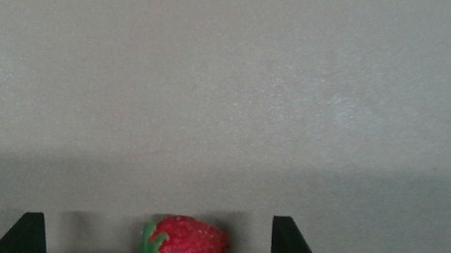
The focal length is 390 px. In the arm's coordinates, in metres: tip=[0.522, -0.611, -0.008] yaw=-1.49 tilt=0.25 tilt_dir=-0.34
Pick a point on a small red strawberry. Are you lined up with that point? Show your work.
Small red strawberry: pixel (183, 249)
Going straight down, the gripper lands at: (159, 237)
Offset right in the picture ~ 0.009 m
Offset up in the picture ~ -0.001 m
Picture right, in the arm's axes = (cos(yaw), sin(yaw)) = (cos(-1.49), sin(-1.49)) = (0.081, -0.997)
Picture up, in the arm's axes = (-sin(yaw), cos(yaw)) = (0.997, 0.081)
Move = offset right * picture right + offset up * picture up = 0.009 * (0.081, -0.997) + (-0.001) * (0.997, 0.081) = (0.000, -0.009) m
Goal = tip + move = (0.522, -0.611) + (0.000, -0.009) = (0.522, -0.620) m
Length of the move = sqrt(0.000**2 + (-0.009)**2) = 0.009 m
Lined up (within 0.02 m)? 0.009 < 0.02, so yes
